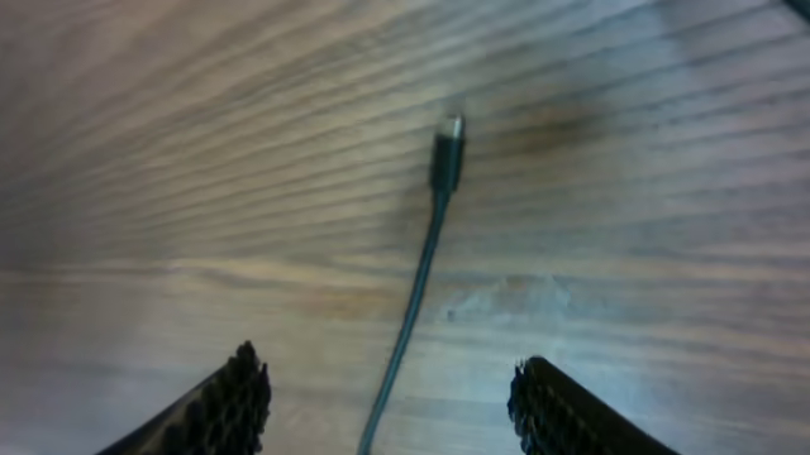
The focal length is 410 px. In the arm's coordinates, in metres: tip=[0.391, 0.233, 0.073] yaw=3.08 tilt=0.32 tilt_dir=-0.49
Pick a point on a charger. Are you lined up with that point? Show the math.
Charger: pixel (415, 293)
Where the gripper would land: (458, 258)
Gap right in the picture ≈ -0.018 m
Gap up in the picture ≈ -0.018 m
Picture right, in the arm's axes = (cos(yaw), sin(yaw)) = (cos(3.08), sin(3.08)) = (-0.998, 0.062)
Picture up, in the arm's axes = (-sin(yaw), cos(yaw)) = (-0.062, -0.998)
Move = gap right × picture right + gap up × picture up = -0.018 × (-0.998, 0.062) + (-0.018) × (-0.062, -0.998) = (0.019, 0.017) m
Goal = tip + move = (0.391, 0.233) + (0.019, 0.017) = (0.410, 0.250) m
Length of the move = √(0.019² + 0.017²) = 0.025 m
Lined up (within 0.02 m)? 0.025 ≥ 0.02, so no
